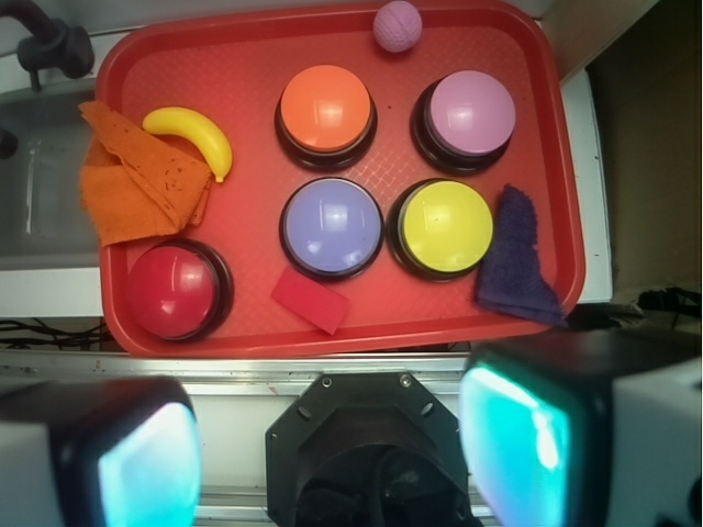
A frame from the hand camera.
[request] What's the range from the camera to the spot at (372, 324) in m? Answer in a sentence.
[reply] In camera coordinates, the spot at (372, 324) has a depth of 0.300 m.
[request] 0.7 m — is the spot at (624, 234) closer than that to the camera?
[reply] yes
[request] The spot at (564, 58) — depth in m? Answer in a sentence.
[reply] From where the picture was taken, the spot at (564, 58) is about 0.306 m away.
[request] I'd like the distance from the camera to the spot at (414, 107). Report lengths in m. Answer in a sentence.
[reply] The range from the camera to the spot at (414, 107) is 0.305 m.
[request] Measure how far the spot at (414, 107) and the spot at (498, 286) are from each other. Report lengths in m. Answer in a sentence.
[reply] In the real scene, the spot at (414, 107) and the spot at (498, 286) are separated by 0.166 m, point to point.
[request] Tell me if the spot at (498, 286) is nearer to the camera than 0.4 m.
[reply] yes
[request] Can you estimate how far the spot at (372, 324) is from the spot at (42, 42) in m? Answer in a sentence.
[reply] Taking depth into account, the spot at (42, 42) and the spot at (372, 324) are 0.379 m apart.
